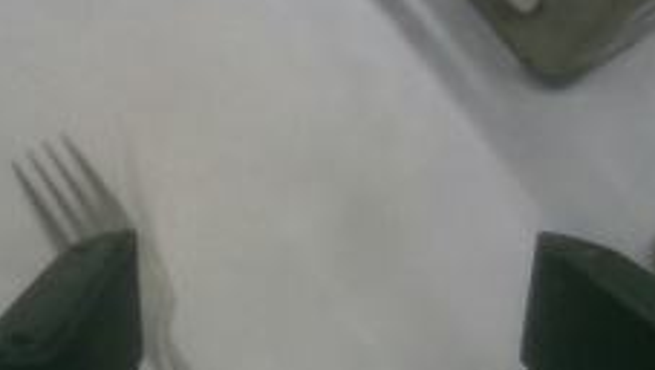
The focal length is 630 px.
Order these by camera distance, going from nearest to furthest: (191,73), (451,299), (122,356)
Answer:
(122,356) < (451,299) < (191,73)

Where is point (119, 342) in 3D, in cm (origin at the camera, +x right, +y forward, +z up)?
(-2.9, 8.5, -2.2)

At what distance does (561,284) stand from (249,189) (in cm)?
12.0

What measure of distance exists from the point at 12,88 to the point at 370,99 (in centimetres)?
12.0

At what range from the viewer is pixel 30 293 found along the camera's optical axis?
77 millimetres

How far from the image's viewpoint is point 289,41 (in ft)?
0.693

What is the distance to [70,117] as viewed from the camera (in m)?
0.203

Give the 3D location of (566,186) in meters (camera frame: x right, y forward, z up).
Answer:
(0.072, 0.198, -0.001)

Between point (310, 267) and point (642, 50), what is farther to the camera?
point (642, 50)

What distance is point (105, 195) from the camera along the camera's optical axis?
0.640 feet

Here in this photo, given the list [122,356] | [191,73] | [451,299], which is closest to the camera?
[122,356]

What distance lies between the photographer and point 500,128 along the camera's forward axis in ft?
0.666

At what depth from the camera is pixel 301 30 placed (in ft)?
0.698

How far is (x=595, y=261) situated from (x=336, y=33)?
0.140 meters

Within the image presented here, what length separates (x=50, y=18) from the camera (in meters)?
0.213

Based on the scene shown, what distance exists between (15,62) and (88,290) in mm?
161

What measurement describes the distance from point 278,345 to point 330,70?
0.090m

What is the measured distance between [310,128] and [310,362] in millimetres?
73

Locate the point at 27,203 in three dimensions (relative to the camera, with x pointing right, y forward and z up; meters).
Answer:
(-0.097, 0.194, -0.006)

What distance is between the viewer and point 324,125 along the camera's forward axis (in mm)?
203

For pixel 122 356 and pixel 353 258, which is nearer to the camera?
pixel 122 356

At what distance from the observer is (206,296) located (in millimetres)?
186
